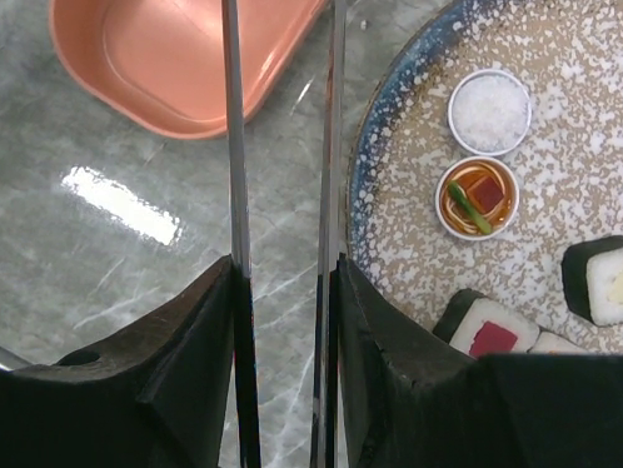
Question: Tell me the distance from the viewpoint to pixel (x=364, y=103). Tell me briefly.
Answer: It's roughly 0.264 m from the lens.

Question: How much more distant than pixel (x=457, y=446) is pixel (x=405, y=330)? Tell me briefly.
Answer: 0.059 m behind.

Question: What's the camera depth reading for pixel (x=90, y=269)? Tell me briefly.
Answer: 0.267 m, roughly.

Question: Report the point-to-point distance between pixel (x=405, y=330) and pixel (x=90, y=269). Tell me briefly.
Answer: About 0.224 m.

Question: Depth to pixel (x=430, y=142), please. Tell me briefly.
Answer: It's roughly 0.260 m from the lens.

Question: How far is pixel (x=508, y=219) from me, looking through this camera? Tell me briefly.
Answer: Approximately 0.248 m.

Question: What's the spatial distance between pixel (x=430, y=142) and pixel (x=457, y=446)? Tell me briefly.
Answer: Looks like 0.243 m.

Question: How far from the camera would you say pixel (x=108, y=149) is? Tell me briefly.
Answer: That's 0.258 m.

